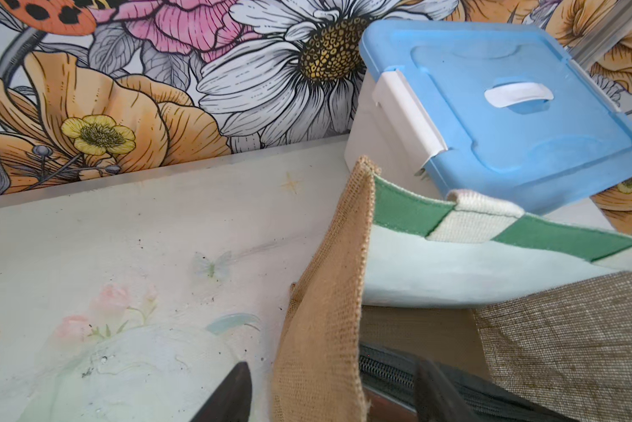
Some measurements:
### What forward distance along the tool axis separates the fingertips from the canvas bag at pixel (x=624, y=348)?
103 mm

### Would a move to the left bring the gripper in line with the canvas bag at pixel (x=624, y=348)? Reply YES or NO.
NO

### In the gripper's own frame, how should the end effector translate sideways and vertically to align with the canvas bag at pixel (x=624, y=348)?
right 238 mm, down 109 mm

